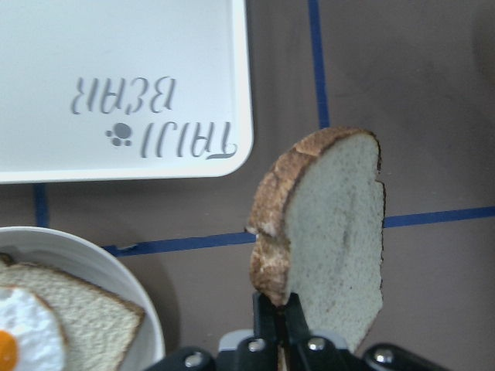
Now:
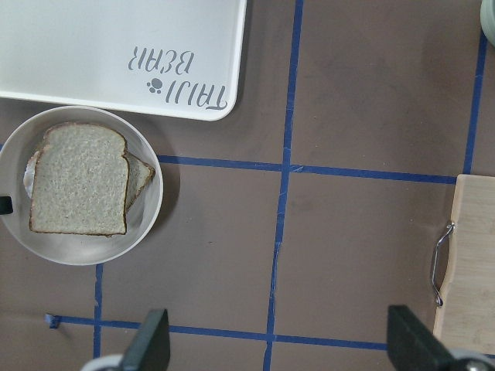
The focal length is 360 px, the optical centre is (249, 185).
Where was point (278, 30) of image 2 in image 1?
[291, 37]
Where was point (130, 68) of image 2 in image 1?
[74, 112]
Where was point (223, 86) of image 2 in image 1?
[227, 123]
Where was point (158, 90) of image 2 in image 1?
[127, 141]
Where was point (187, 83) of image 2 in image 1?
[171, 124]
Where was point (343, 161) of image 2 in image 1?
[410, 204]
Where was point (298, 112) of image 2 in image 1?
hidden
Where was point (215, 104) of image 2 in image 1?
[219, 151]
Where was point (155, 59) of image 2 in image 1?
[115, 94]
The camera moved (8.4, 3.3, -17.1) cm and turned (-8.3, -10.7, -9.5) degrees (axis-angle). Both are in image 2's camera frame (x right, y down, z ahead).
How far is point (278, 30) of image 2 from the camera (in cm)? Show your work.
In image 1: (291, 37)
Lens distortion: small
With the camera's turn undone = (291, 37) rotated by (8.3, 10.7, 9.5) degrees = (399, -21)
Parallax in x = 399 - 278 = 121 px
Pixels from centre = 399 - 249 = 150 px
Depth = (focal length × move right - pixels from centre × move ahead) / parallax = (360 × 8.4 - 150 × (-17.1)) / 121 = (3024 - (-2565)) / 121 = 5589 / 121 = 46.2 cm
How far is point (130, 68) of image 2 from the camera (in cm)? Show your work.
In image 1: (74, 112)
Lens distortion: small
With the camera's turn undone = (74, 112) rotated by (8.3, 10.7, 9.5) degrees = (163, 40)
Parallax in x = 163 - 130 = 33 px
Pixels from centre = 163 - 249 = -86 px
Depth = (focal length × move right - pixels from centre × move ahead) / parallax = (360 × 8.4 - (-86) × (-17.1)) / 33 = (3024 - 1470.6) / 33 = 1553.4 / 33 = 47.1 cm
